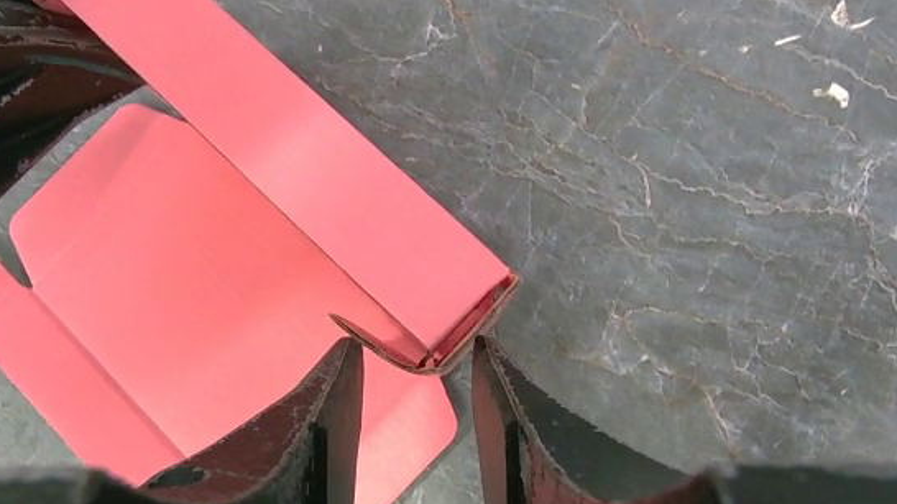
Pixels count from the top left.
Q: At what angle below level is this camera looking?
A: 84 deg.
